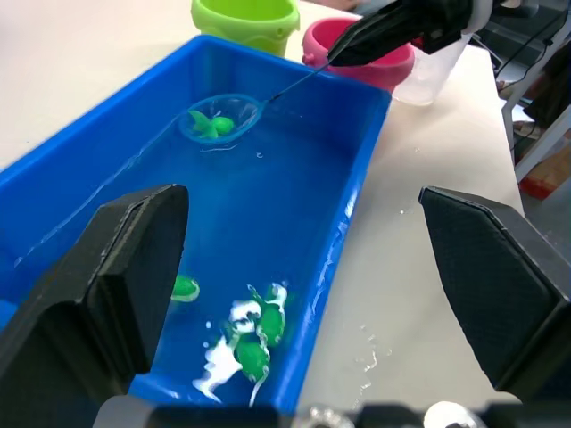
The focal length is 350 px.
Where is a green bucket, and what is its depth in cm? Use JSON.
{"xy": [259, 24], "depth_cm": 35.6}
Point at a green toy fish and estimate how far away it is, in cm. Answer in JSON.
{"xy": [220, 125], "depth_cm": 33.2}
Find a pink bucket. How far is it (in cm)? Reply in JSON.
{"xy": [389, 70], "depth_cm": 31.8}
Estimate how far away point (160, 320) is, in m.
0.075
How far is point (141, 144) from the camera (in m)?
0.301
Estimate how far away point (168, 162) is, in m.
0.311
